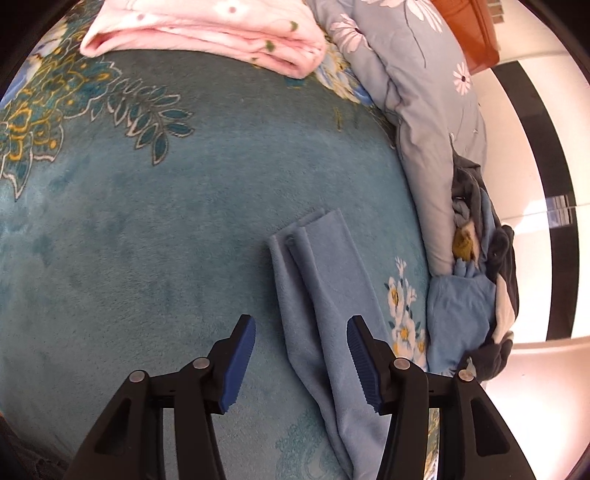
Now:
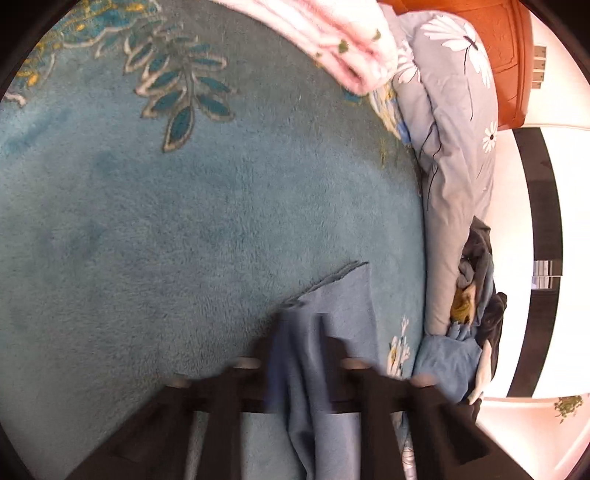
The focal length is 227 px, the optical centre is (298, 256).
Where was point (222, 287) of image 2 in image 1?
[206, 237]
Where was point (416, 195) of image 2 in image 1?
[388, 148]
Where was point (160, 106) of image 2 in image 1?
[144, 139]
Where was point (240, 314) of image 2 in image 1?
[222, 254]
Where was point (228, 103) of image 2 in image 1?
[188, 123]
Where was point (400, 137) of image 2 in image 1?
[359, 101]
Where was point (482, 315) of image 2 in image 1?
[487, 249]
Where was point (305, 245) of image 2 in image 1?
[266, 202]
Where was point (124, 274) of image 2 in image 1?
[142, 238]
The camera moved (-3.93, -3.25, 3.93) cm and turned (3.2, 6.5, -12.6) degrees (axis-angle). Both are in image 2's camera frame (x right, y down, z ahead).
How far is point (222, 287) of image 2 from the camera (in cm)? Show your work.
Match in image 1: (206, 237)
Lens distortion: too large to triangulate
Depth ~ 9.3 cm
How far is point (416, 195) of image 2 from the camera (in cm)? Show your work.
Match in image 1: (388, 148)
Lens distortion: too large to triangulate
Depth ~ 31.5 cm
